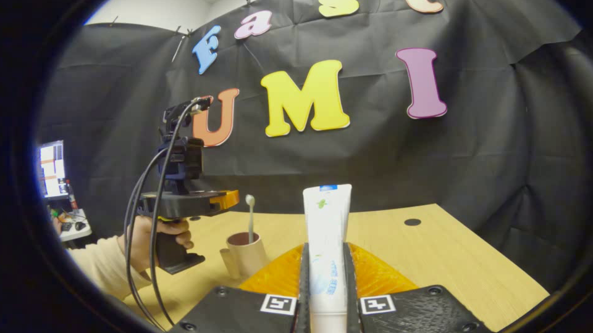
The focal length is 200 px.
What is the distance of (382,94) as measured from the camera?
0.611 metres

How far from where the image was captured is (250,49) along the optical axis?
2.830ft

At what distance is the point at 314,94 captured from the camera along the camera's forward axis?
2.421ft

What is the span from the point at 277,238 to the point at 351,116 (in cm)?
53.5

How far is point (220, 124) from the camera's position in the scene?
3.071ft

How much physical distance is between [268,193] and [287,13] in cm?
107.0

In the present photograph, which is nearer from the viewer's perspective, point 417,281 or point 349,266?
point 349,266

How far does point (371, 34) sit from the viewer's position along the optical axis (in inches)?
24.15

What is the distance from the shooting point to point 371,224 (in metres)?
0.555

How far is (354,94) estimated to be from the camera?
2.175 feet

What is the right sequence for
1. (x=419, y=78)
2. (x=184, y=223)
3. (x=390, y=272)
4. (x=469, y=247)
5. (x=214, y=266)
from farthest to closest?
(x=419, y=78), (x=214, y=266), (x=469, y=247), (x=184, y=223), (x=390, y=272)

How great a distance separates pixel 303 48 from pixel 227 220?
90.0 cm

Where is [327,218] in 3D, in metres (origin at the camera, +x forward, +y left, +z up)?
(0.140, -0.022, -0.044)

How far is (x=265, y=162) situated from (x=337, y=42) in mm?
669

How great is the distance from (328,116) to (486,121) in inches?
23.76

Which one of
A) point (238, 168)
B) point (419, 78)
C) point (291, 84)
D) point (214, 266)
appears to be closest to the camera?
point (214, 266)

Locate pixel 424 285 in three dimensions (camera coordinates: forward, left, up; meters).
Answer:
(0.237, -0.212, -0.252)

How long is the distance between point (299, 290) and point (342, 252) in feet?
0.166

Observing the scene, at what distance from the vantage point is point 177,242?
0.724 ft

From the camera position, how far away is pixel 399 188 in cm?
63.7

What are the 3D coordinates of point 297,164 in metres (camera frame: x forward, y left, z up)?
(0.779, -0.003, 0.007)

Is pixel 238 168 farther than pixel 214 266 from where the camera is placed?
Yes

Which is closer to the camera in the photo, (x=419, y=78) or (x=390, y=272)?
(x=390, y=272)
